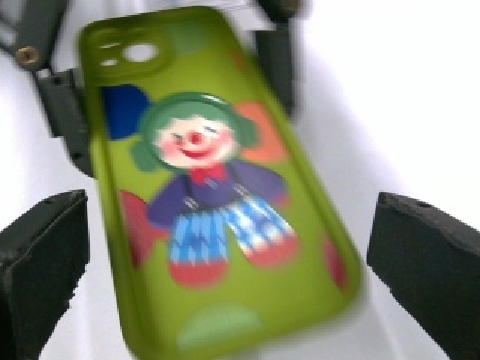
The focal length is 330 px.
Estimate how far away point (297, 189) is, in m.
0.104
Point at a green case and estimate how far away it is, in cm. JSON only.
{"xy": [234, 260], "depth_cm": 9.2}
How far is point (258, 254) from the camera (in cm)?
9.3
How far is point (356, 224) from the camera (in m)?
0.187
